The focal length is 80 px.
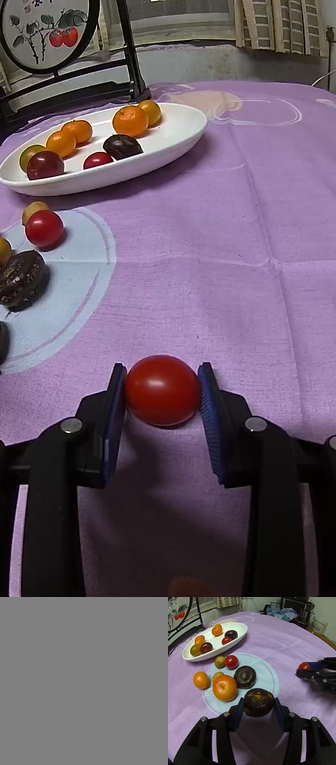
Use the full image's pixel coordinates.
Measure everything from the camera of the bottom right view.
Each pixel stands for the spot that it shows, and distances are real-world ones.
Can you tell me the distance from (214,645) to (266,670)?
0.626 ft

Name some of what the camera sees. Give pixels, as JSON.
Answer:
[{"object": "round painted screen", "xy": [172, 613]}]

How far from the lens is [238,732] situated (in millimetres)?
104

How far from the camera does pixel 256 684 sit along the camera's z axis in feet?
0.490

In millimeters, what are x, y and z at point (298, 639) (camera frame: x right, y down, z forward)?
(173, -156, 230)

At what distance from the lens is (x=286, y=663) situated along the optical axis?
0.562ft

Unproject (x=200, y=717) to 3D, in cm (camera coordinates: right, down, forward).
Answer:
(-9.8, 6.8, 11.6)

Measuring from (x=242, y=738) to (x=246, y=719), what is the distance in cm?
3.4

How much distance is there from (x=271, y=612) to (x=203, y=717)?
1.304 metres

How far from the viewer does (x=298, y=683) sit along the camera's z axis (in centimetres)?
14.2

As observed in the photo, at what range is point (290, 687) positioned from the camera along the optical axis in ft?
0.458

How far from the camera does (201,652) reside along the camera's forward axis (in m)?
0.172

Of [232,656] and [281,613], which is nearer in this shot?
[232,656]

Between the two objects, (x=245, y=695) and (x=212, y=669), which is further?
(x=212, y=669)

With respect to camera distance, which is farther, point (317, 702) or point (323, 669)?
point (323, 669)

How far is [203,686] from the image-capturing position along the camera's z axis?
5.38 inches

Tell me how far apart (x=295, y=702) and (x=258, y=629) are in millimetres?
298

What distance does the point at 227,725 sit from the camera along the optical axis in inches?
2.57
